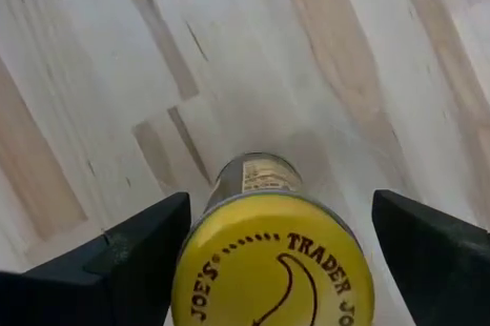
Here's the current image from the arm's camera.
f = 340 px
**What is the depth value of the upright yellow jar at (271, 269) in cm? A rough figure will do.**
About 8 centimeters from the camera.

